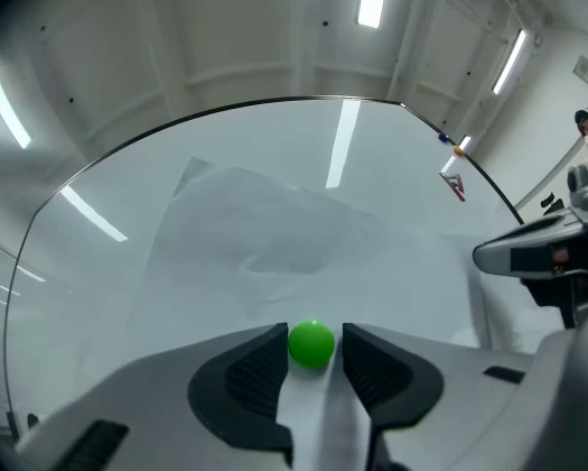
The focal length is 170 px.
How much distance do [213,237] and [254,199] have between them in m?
0.05

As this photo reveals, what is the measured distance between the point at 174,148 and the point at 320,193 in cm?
24.9

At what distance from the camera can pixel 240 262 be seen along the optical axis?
131mm

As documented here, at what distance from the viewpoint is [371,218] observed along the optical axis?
15.1 cm

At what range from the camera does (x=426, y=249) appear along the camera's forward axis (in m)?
0.13

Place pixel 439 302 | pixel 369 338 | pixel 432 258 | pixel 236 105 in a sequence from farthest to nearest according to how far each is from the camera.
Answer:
pixel 236 105, pixel 432 258, pixel 439 302, pixel 369 338

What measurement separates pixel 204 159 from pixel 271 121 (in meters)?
0.13

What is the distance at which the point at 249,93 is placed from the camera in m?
1.84

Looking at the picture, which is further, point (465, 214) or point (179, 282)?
point (465, 214)

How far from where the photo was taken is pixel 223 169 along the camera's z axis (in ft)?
0.61

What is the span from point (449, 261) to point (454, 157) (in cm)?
26.1

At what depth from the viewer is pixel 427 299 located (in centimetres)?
10.8

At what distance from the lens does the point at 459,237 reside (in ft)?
0.45

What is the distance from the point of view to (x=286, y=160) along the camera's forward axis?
0.20 meters

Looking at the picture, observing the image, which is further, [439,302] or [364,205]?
[364,205]

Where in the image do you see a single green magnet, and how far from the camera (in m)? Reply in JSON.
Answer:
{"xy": [311, 342], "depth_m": 0.091}

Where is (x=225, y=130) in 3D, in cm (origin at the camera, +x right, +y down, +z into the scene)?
(-11.4, -17.0, 24.7)

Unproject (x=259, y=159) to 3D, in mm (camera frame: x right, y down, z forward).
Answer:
(-44, -93, 199)
